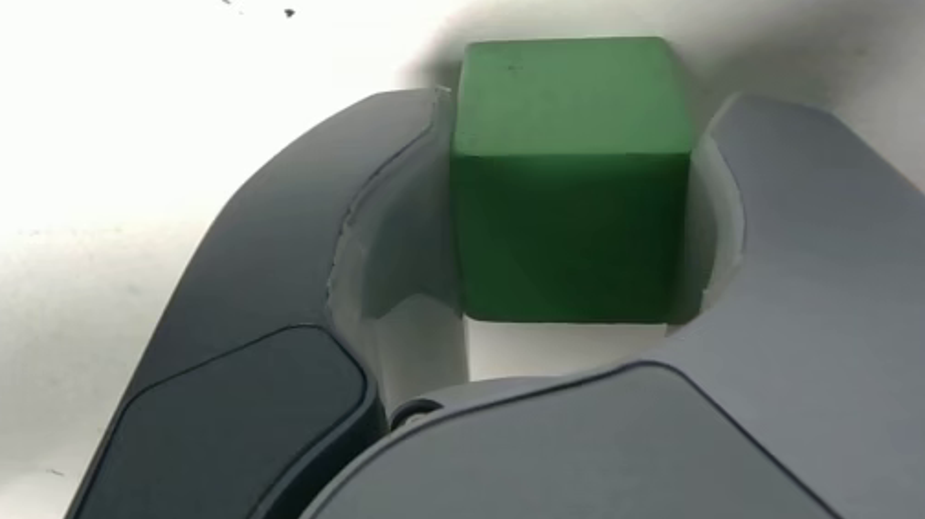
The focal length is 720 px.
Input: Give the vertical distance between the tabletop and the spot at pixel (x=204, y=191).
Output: It's 0.000 meters up.
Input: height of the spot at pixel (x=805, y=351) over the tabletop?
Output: It's 0.089 meters up.
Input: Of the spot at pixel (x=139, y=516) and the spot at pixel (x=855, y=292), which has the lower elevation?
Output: It's the spot at pixel (x=855, y=292).
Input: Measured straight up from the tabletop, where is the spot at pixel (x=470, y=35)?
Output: It's 0.000 meters up.
